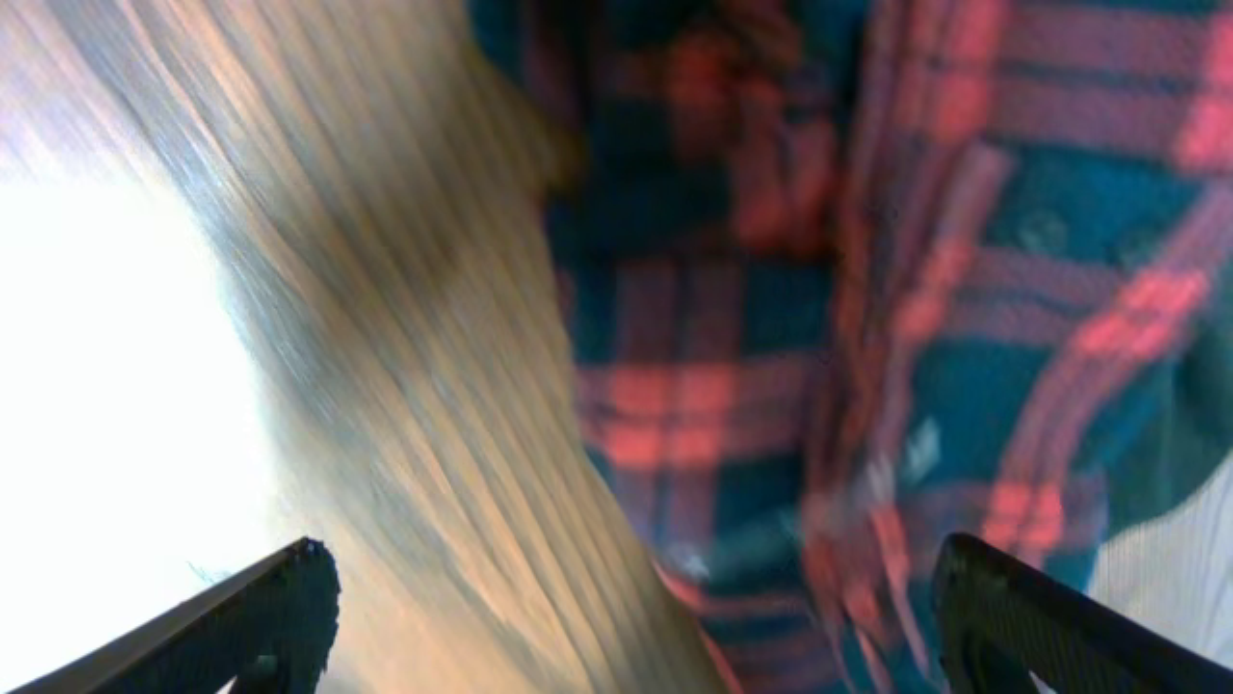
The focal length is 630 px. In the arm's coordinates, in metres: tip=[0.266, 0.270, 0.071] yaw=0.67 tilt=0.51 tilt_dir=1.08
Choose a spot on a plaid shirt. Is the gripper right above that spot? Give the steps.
Plaid shirt: pixel (892, 240)
Going straight down, the gripper lands at: (477, 405)
Offset right in the picture ≈ 0.090 m
Offset up in the picture ≈ 0.045 m
Picture right, in the arm's axes = (cos(yaw), sin(yaw)) = (cos(0.67), sin(0.67)) = (0.784, 0.621)
Picture up, in the arm's axes = (-sin(yaw), cos(yaw)) = (-0.621, 0.784)
Move = offset right * picture right + offset up * picture up = 0.090 * (0.784, 0.621) + 0.045 * (-0.621, 0.784) = (0.043, 0.091) m
Target = tip + move = (0.266, 0.270) + (0.043, 0.091) = (0.309, 0.361) m
Distance to move = sqrt(0.043^2 + 0.091^2) = 0.101 m
Lined up (within 0.02 m)? 0.101 >= 0.02, so no
